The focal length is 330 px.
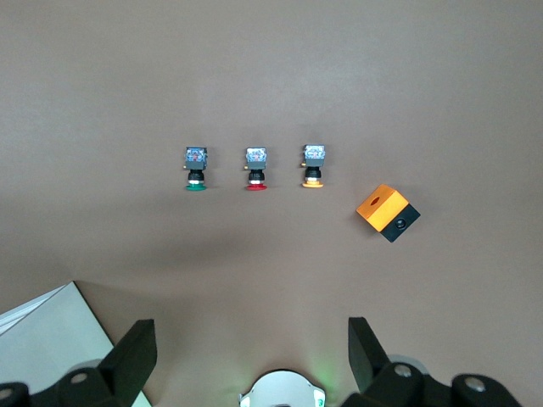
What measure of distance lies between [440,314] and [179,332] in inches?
21.89

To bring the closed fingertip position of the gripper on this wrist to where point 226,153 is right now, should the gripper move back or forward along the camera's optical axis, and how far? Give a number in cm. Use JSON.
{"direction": "forward", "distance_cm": 44.7}

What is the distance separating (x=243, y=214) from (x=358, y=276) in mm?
266

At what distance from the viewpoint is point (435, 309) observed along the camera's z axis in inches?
27.17

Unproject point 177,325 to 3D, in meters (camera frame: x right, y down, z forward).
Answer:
(-0.201, 0.254, 0.688)

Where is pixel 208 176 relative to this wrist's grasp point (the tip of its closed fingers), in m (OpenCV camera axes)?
(-0.112, -0.113, 0.456)

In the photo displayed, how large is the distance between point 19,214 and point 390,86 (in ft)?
2.427

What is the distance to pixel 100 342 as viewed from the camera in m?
0.652

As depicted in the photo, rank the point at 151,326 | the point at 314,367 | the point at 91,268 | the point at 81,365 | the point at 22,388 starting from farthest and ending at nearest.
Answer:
the point at 314,367 > the point at 91,268 > the point at 81,365 > the point at 151,326 > the point at 22,388

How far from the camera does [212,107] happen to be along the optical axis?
1.939 feet

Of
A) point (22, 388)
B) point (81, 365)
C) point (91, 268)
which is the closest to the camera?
point (22, 388)

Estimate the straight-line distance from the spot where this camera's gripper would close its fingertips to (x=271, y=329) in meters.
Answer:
0.569

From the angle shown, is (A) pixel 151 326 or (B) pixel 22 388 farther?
(A) pixel 151 326

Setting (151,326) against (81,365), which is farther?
(81,365)

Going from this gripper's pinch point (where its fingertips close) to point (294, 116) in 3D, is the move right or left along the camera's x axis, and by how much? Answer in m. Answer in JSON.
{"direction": "right", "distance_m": 0.050}

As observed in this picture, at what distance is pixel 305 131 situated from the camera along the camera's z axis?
60.3 centimetres

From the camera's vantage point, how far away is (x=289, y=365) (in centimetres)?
71.6

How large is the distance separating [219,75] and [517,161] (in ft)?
1.906

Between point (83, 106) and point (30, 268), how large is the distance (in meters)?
0.345

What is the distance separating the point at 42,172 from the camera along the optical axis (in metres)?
0.612

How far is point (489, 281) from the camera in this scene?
677mm

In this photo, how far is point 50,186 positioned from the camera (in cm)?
61.8

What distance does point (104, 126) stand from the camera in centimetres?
59.6

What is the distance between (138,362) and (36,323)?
0.537 meters

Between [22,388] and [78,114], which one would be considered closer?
[22,388]

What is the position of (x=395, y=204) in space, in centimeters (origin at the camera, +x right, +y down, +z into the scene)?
(20.9, 0.0, 56.0)

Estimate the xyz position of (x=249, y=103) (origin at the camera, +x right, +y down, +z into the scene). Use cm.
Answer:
(-4.4, -18.2, 59.1)
